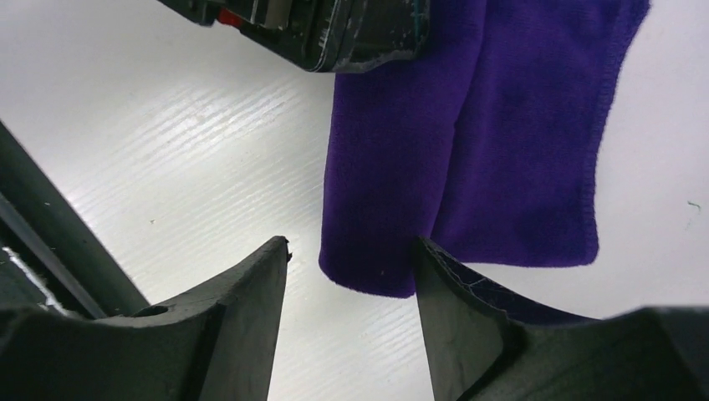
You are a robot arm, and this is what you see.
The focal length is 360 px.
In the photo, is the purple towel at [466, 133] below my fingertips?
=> No
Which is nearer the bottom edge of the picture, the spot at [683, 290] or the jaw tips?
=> The spot at [683, 290]
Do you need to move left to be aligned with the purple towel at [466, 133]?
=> No
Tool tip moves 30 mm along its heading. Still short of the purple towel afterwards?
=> Yes
